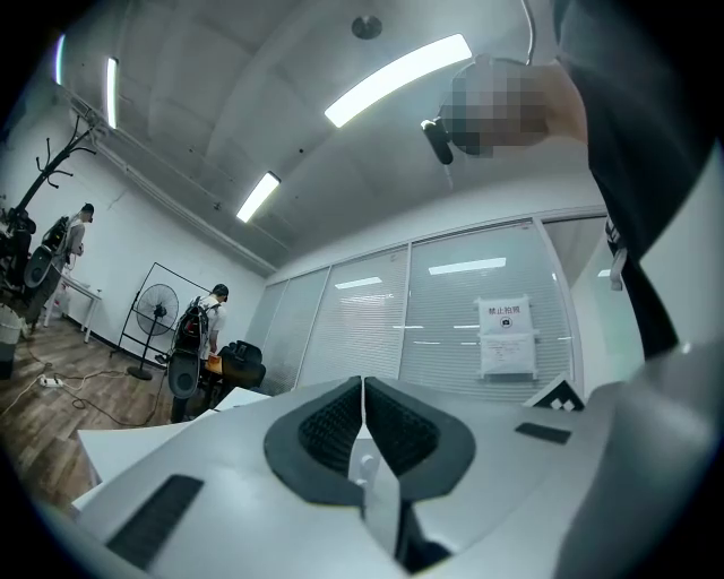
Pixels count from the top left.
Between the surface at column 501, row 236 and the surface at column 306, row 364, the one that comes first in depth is the surface at column 501, row 236.
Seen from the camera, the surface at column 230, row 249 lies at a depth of 3.40 meters.
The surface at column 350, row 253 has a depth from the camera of 2.25 meters.
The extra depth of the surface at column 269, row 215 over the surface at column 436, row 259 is 1.98 meters.
